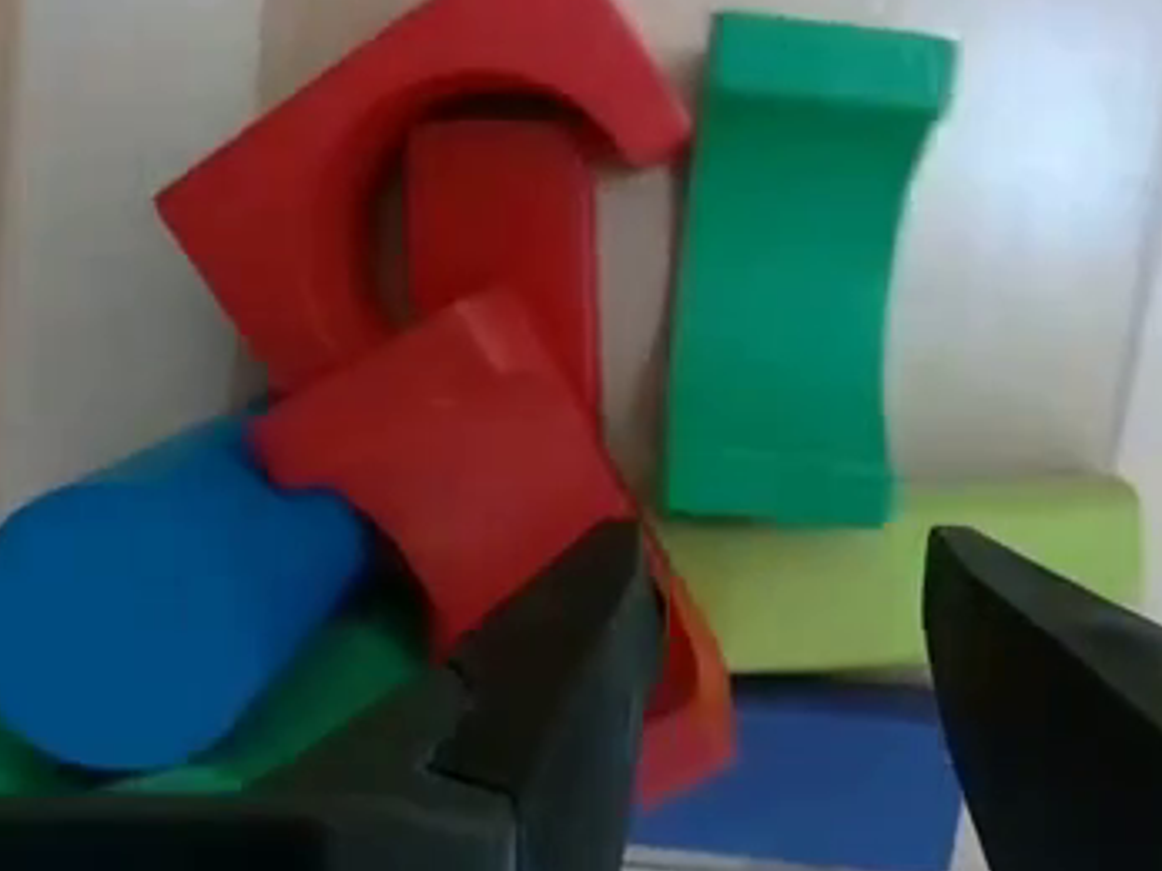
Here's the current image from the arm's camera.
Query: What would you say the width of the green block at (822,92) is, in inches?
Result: about 1.0in
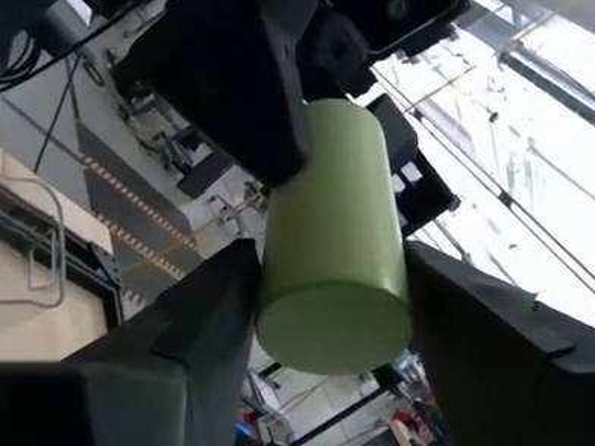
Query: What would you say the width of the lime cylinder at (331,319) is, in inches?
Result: about 1.1in
